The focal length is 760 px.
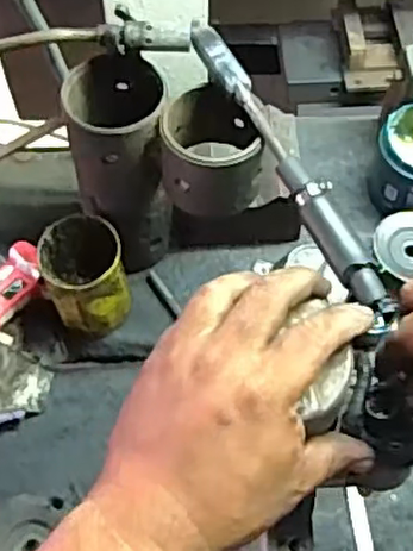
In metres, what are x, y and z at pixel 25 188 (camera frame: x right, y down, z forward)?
(-0.206, -0.100, 0.868)

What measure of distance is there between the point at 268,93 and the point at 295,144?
0.408 m

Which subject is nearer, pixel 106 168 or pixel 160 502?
pixel 160 502

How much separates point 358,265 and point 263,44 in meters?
0.798

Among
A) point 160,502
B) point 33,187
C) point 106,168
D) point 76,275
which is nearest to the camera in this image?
point 160,502

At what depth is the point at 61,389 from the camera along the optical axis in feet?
2.486

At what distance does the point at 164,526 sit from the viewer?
0.376 m

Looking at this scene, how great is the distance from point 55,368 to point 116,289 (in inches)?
4.55

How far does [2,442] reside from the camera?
73.6cm

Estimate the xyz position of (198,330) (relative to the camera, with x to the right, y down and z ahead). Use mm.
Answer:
(-4, 27, 409)

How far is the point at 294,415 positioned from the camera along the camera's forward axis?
0.391m

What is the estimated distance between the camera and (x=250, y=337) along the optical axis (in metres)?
0.393

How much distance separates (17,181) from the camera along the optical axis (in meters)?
0.864

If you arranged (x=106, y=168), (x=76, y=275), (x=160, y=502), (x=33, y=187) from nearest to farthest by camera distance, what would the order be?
(x=160, y=502), (x=106, y=168), (x=76, y=275), (x=33, y=187)

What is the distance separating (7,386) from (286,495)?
0.410 m

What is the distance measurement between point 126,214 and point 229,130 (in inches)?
4.99

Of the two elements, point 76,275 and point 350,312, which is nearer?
point 350,312

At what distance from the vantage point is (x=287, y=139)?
30.95 inches

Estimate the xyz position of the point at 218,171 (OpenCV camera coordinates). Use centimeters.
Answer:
(1.0, -8.5, 61.8)

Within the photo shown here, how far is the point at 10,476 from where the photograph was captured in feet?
2.391

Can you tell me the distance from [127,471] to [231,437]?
5.7 cm

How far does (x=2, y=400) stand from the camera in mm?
733
